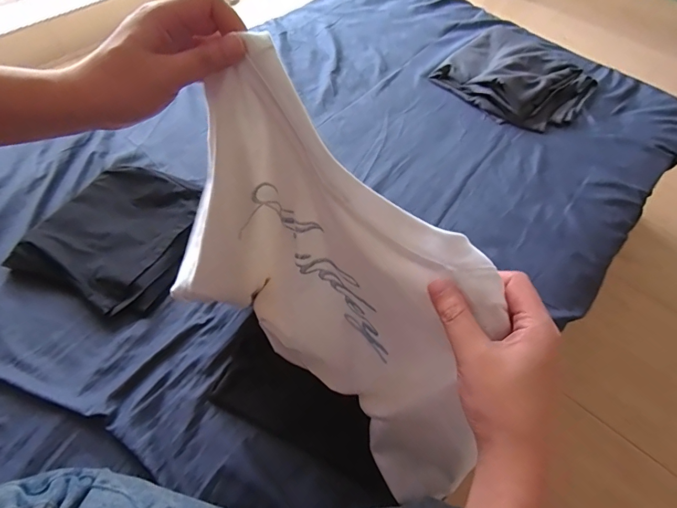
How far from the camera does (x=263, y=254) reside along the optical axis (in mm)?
541

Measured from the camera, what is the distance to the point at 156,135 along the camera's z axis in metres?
0.844

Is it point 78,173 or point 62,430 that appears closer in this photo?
point 62,430

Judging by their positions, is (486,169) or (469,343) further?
(486,169)

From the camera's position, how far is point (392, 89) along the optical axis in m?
0.939

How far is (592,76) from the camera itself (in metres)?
0.979

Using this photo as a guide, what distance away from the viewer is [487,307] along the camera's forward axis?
0.277 meters

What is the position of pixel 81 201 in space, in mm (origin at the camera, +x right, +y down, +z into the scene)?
(-451, -91, 721)

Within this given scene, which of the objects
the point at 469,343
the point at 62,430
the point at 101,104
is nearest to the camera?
the point at 469,343

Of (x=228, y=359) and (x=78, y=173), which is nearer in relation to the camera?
(x=228, y=359)

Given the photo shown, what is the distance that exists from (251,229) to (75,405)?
339 millimetres

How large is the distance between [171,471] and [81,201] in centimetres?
48.6

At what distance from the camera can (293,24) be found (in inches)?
42.02

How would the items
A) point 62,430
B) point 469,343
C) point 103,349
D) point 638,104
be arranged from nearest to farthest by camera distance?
point 469,343 → point 62,430 → point 103,349 → point 638,104

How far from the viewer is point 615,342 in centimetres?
95.2

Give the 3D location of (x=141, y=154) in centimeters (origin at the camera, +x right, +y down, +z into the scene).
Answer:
(-38.1, -19.4, 79.7)

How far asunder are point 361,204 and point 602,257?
0.598m

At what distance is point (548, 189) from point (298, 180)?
60.1 centimetres

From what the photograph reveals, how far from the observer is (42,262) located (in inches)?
25.23

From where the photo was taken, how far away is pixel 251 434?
21.05 inches

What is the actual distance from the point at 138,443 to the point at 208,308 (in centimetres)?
20.4

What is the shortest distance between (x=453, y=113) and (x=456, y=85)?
84 millimetres

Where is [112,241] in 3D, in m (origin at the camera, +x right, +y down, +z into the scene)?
(-0.375, -0.020, 0.682)
